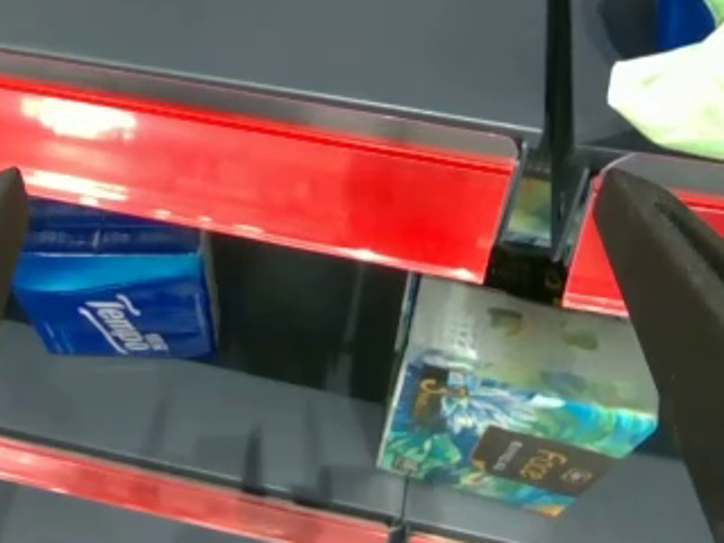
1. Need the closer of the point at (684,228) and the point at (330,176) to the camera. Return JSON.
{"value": "point at (684,228)"}
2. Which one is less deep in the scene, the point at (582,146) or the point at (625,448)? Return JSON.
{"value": "point at (582,146)"}
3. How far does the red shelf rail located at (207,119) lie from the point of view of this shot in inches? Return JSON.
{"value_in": 9.1}
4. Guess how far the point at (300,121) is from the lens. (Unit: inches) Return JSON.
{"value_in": 9.1}
